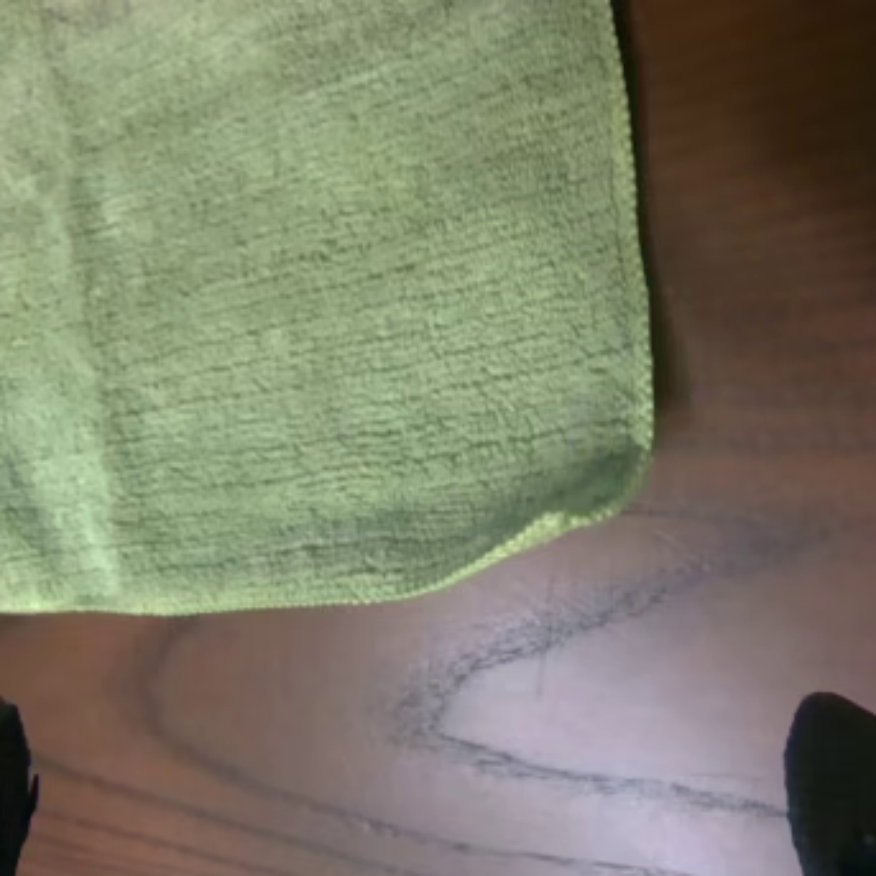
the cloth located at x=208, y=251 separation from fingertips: 15.8cm.
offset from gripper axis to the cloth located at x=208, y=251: 5.0cm to the left, 3.0cm up.
